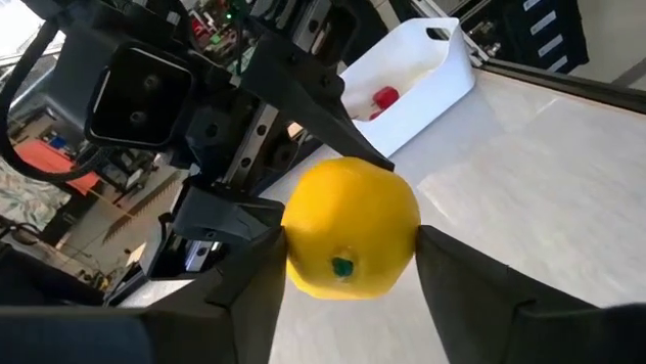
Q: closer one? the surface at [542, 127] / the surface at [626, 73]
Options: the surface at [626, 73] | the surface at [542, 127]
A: the surface at [542, 127]
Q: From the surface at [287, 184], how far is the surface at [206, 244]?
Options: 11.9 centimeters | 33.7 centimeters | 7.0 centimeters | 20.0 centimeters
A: 33.7 centimeters
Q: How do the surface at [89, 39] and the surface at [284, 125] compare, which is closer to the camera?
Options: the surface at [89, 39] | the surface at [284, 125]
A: the surface at [89, 39]
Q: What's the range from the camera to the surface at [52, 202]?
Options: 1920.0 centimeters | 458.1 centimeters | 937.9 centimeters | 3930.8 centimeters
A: 458.1 centimeters
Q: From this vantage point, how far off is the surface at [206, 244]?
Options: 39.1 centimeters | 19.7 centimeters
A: 19.7 centimeters
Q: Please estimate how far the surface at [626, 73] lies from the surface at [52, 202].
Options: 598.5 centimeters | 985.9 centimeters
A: 598.5 centimeters
